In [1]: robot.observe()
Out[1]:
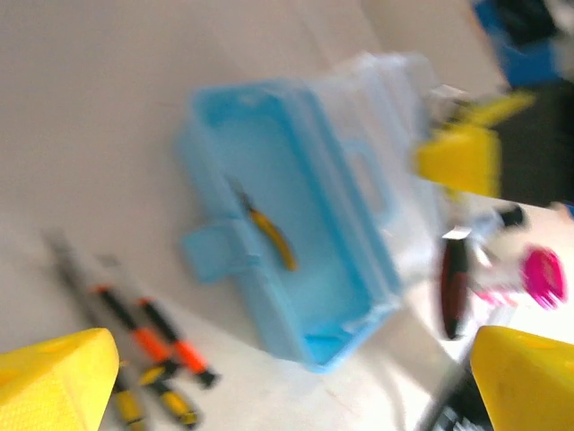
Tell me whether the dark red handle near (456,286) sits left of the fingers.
No
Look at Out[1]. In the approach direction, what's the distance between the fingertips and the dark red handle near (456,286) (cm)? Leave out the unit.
9.4
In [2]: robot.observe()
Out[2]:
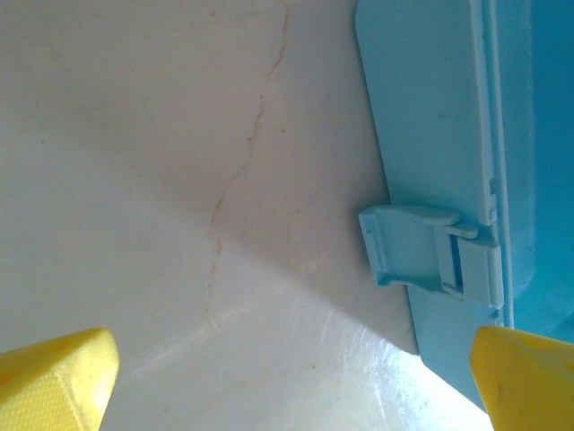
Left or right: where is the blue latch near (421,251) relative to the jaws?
right
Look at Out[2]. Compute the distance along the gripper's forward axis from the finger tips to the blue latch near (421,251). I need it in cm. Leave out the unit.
8.2
